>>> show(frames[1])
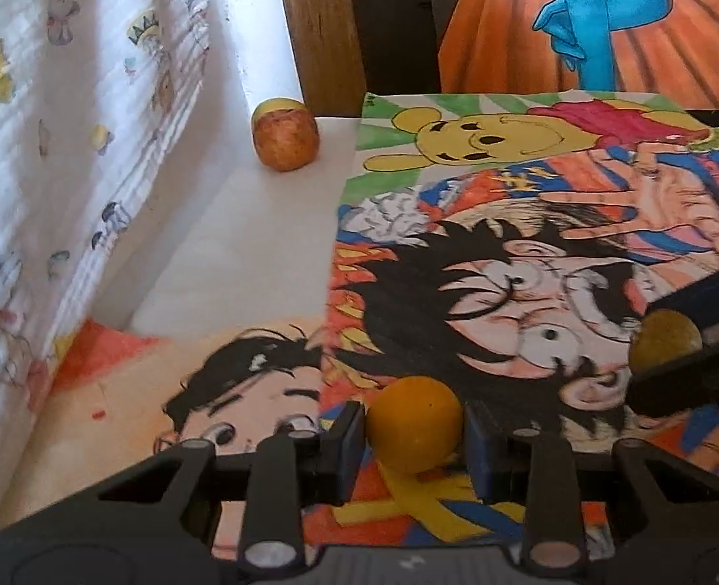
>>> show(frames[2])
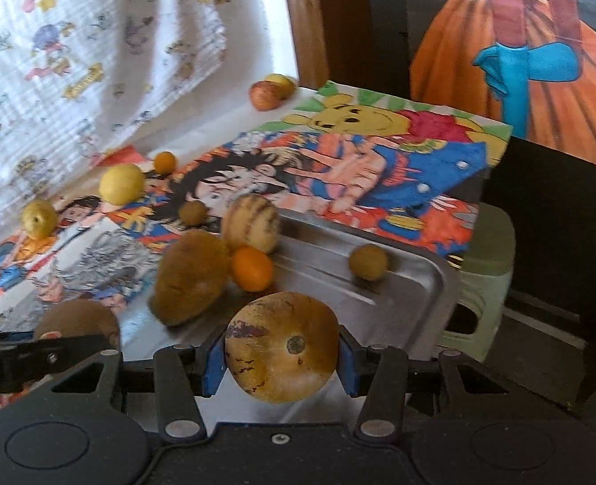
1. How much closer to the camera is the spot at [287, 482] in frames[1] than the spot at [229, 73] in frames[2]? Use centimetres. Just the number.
50.4
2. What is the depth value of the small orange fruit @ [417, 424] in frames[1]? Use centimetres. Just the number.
14.0
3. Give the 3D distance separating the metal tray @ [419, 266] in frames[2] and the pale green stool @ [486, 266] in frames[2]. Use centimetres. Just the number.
46.4
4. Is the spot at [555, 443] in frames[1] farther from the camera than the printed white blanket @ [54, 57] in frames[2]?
no
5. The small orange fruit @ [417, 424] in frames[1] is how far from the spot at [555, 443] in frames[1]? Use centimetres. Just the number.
5.4
